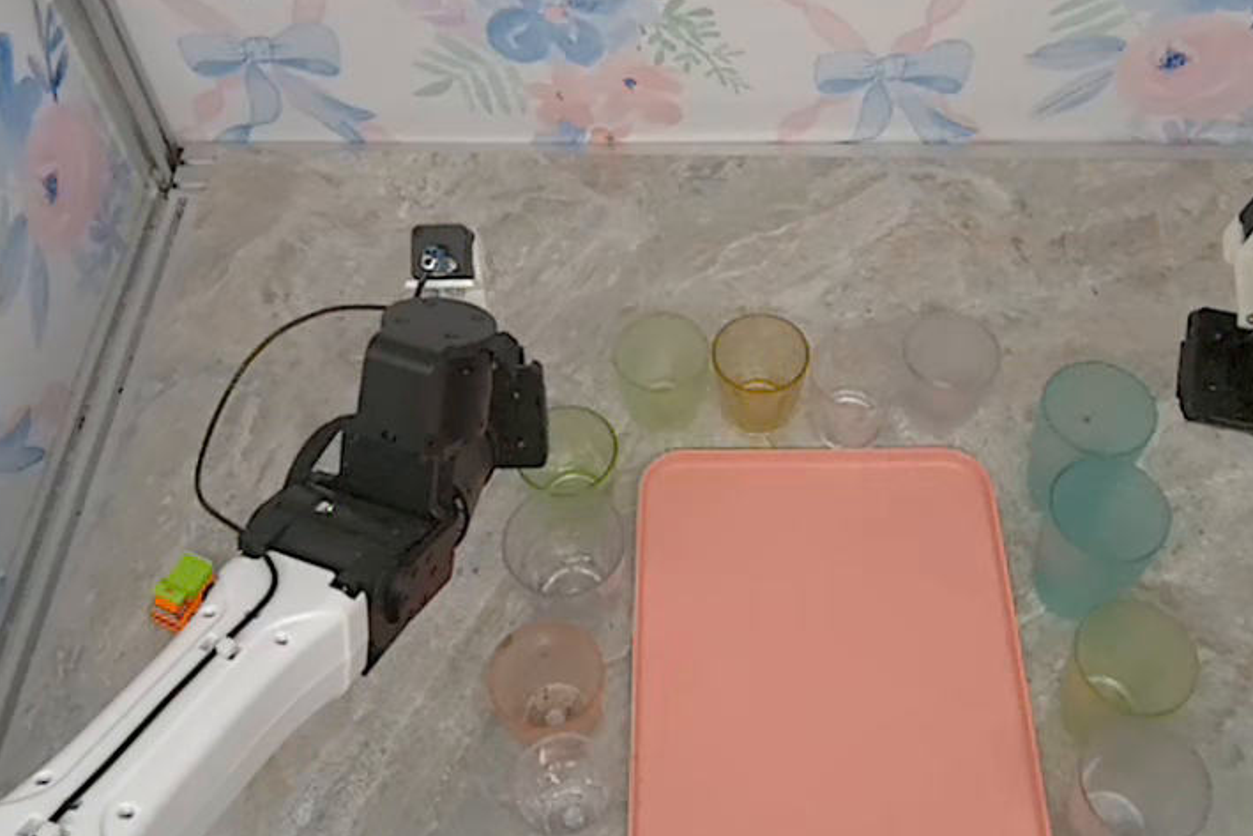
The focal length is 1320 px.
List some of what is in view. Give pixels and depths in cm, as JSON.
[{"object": "clear pinkish cup", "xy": [1140, 796], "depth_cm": 86.5}, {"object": "yellow green cup", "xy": [1144, 663], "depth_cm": 83.7}, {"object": "clear frosted cup", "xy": [854, 398], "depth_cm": 106.1}, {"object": "pink rectangular tray", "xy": [838, 790], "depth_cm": 85.6}, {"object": "pink tinted glass", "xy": [543, 676], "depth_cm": 88.7}, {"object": "amber yellow cup", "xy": [746, 347], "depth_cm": 104.7}]
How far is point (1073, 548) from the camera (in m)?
0.858
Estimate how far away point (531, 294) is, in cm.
114.6
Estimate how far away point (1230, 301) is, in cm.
114.2
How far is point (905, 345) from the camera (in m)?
1.012
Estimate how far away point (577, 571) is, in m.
0.963
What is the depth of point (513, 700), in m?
0.885
